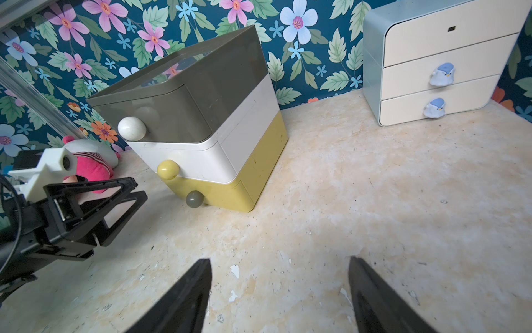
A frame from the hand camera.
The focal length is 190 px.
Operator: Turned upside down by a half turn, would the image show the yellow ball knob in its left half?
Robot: no
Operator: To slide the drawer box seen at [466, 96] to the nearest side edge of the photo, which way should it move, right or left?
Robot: right
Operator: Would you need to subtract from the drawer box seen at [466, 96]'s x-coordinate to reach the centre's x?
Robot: yes
